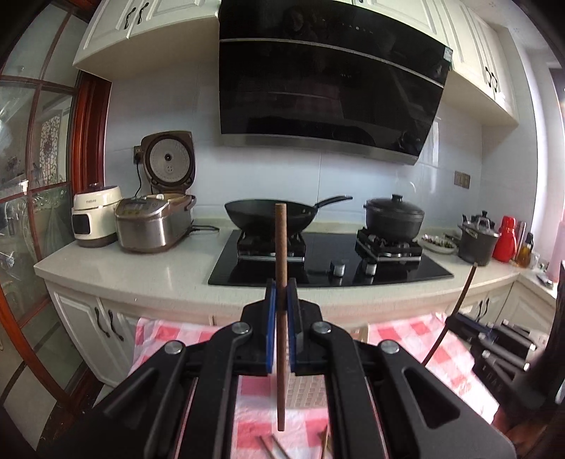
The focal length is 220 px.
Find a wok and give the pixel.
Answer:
(272, 211)

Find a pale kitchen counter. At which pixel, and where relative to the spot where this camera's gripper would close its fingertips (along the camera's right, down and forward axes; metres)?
[141,268], offset (-0.424, 0.073, 0.424)

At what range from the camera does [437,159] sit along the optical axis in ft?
3.19

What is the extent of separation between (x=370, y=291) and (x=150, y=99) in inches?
48.61

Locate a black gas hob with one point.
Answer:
(328, 261)

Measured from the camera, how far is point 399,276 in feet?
1.96

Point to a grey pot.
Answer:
(476, 243)

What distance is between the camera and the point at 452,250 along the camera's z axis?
0.77 meters

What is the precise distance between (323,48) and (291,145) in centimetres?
41.9

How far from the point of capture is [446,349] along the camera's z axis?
0.38 metres

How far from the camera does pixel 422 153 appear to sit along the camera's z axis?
3.149ft

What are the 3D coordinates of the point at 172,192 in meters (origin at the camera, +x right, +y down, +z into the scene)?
(-0.484, -0.177, 0.873)

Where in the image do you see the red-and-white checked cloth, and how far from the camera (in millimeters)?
(165, 335), 433 millimeters

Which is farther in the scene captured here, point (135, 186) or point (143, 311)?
point (135, 186)

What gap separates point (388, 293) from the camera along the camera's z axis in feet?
1.68

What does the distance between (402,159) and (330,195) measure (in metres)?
0.40

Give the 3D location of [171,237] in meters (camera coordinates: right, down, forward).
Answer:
(-0.383, 0.019, 0.689)

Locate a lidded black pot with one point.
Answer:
(394,215)

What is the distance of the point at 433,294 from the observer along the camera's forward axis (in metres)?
0.49

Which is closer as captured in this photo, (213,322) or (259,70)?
(213,322)

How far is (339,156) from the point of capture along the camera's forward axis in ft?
3.12

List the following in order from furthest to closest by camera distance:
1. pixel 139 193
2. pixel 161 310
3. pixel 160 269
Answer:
pixel 139 193
pixel 160 269
pixel 161 310

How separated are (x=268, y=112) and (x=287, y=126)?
96mm
